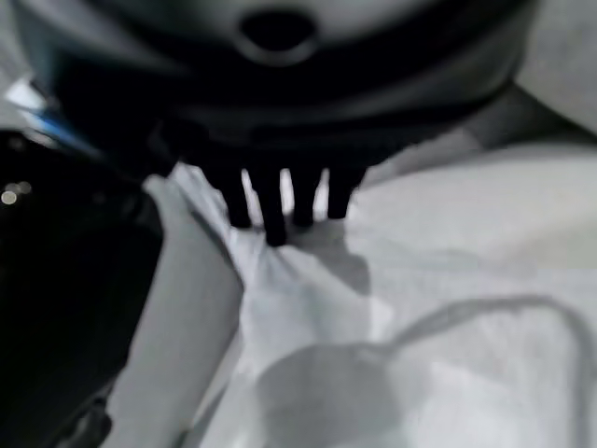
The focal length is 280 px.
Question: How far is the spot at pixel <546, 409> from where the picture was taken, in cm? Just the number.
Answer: 8.7

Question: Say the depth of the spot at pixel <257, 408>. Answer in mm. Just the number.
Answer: 105

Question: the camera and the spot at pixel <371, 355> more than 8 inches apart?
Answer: nope

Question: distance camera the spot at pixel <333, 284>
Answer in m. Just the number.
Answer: 0.123

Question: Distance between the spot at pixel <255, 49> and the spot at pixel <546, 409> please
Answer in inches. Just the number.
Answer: 5.0

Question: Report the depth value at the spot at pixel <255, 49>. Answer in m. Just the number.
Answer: 0.046

